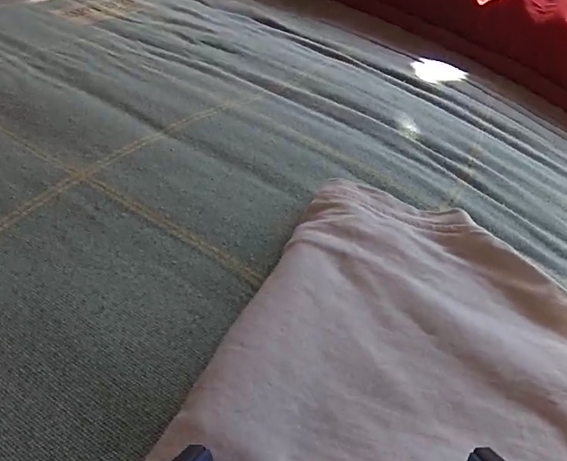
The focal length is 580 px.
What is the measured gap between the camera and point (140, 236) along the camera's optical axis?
0.856 feet

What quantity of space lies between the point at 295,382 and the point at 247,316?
0.032 m

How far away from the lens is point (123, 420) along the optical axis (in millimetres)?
182

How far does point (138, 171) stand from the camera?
0.301 meters

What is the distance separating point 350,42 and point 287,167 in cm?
34.5

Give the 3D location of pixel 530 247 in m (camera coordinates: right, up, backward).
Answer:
(0.166, -0.008, -0.370)

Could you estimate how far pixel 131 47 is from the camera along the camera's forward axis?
1.486ft

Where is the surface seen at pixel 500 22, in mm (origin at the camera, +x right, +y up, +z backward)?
(289, 297, -728)

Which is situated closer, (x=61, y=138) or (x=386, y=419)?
(x=386, y=419)

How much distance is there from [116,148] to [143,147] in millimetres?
16

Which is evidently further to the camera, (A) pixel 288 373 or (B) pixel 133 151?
(B) pixel 133 151

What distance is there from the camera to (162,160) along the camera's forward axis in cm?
31.6

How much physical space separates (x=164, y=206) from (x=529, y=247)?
9.51 inches

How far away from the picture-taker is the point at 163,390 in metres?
0.196

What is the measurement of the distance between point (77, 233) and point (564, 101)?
68.8 cm

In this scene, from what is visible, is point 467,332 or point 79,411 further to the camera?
point 467,332

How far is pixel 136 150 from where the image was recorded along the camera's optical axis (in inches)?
12.51

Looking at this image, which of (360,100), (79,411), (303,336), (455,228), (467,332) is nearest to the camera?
(79,411)

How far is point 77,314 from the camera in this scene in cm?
21.3

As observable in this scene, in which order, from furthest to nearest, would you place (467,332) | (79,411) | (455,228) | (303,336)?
1. (455,228)
2. (467,332)
3. (303,336)
4. (79,411)

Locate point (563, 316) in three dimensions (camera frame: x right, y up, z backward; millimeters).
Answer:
(144, -41, -272)

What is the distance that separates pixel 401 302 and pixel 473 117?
36.3 cm

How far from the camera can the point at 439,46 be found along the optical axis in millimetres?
758
